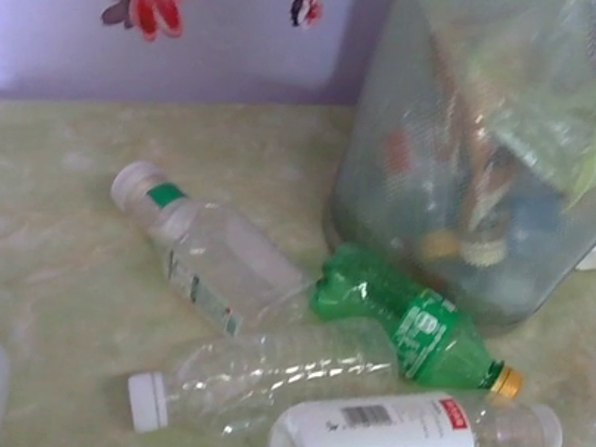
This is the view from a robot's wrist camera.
> Sweeping across the picture rightward, which of the white bottle at (223, 263) or the green bottle at (438, 344) gets touched last?
the green bottle
> Looking from the bottom of the picture upward, is the green bottle at (438, 344) seen earlier than the white bottle at (223, 263)?
yes
> Tap the white bottle at (223, 263) on its side farthest from the green bottle at (438, 344). Does it scoot right or left as the camera sees it?
right
> If detections are sorted by top-left-origin y in descending order, which comes first, the white bottle at (223, 263) or the green bottle at (438, 344)?
the green bottle
